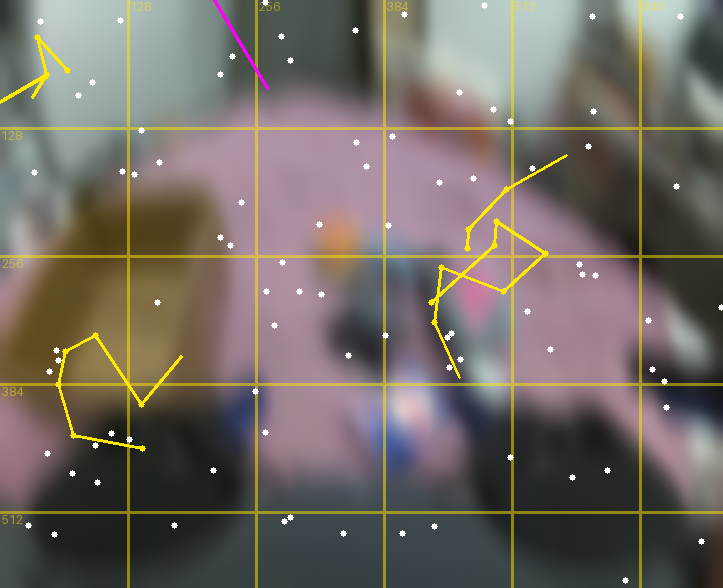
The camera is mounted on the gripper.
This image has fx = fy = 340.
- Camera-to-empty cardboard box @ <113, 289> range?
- 27.9 cm.
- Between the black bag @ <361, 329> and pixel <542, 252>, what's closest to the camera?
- The closer one is the black bag @ <361, 329>.
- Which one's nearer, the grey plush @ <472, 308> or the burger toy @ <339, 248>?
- The grey plush, it seems.
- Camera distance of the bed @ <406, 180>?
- Estimated at 47.0 cm.
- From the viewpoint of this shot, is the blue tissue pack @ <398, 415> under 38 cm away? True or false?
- true
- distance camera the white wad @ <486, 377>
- Around 26.1 cm.
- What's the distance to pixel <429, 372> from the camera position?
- It's roughly 28.6 cm from the lens.
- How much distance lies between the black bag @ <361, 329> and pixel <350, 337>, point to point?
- Approximately 1.2 cm.
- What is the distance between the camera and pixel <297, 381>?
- Roughly 26.4 cm.
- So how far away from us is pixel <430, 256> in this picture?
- 31.6 cm, roughly.
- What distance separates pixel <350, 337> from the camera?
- Depth: 27.5 cm.
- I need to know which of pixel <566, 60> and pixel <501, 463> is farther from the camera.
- Pixel <566, 60> is further.
